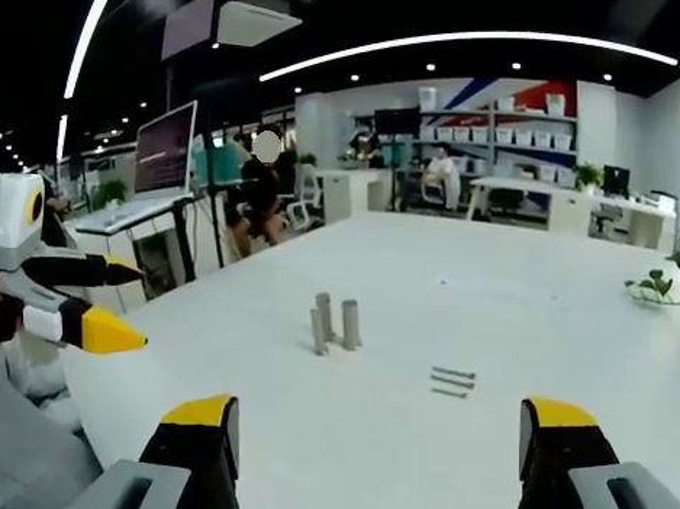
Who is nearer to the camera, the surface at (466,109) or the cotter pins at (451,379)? the cotter pins at (451,379)
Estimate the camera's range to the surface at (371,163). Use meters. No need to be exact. 4.61 meters
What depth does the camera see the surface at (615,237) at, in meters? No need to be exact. 2.71 meters
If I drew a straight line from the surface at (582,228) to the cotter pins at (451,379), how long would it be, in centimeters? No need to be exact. 285 centimeters
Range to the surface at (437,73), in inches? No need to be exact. 185 inches
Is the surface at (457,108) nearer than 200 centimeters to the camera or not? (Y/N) N
